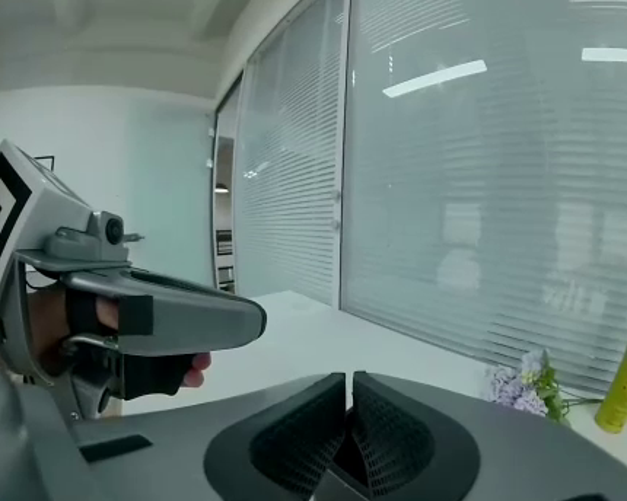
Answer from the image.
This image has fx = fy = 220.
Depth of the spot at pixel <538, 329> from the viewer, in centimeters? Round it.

27cm

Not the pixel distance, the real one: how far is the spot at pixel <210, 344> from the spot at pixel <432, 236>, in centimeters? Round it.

48cm

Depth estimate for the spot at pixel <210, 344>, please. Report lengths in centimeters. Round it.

11cm

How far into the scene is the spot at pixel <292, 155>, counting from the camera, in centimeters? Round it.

90cm

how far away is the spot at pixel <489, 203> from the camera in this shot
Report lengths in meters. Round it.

0.35m

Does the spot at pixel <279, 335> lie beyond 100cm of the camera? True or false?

false

